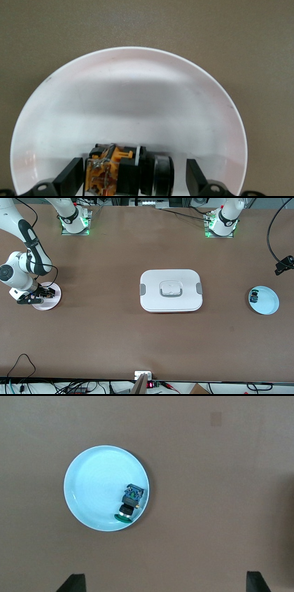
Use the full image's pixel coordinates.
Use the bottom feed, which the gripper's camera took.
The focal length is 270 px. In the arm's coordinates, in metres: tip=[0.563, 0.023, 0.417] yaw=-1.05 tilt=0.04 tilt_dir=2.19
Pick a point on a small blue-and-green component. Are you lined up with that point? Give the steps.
Small blue-and-green component: at (131, 501)
Going straight down, the gripper lands at: (189, 485)
Offset right in the picture ≈ -0.121 m
Offset up in the picture ≈ -0.028 m
Picture right, in the arm's axes = (cos(yaw), sin(yaw)) = (cos(-1.05), sin(-1.05)) = (0.498, -0.867)
Picture up, in the arm's axes = (-sin(yaw), cos(yaw)) = (0.867, 0.498)
Move = offset right × picture right + offset up × picture up = -0.121 × (0.498, -0.867) + (-0.028) × (0.867, 0.498) = (-0.085, 0.091) m
New position = tip + move = (0.563, 0.023) + (-0.085, 0.091) = (0.478, 0.114) m
Distance to move = √((-0.085)² + 0.091²) = 0.125 m
Lined up (within 0.02 m)? 0.125 ≥ 0.02, so no
